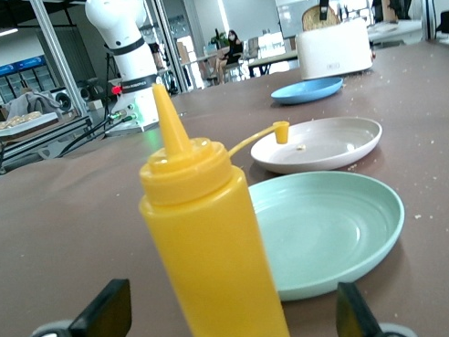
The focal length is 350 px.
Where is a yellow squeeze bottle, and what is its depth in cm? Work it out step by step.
Position in the image: (196, 204)
Endpoints: (158, 250), (256, 222)
Size in the image = √((256 - 158)² + (250 - 222)²) = 102 px
True size ≈ 4.3 cm
Depth = focal length · true size / size in the image = 350 · 4.3 / 102 = 14.8 cm
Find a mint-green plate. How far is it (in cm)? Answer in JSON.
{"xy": [329, 225], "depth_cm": 34.4}
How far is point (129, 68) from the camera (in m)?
1.060
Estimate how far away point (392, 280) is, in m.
0.261
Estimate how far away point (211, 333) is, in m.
0.158
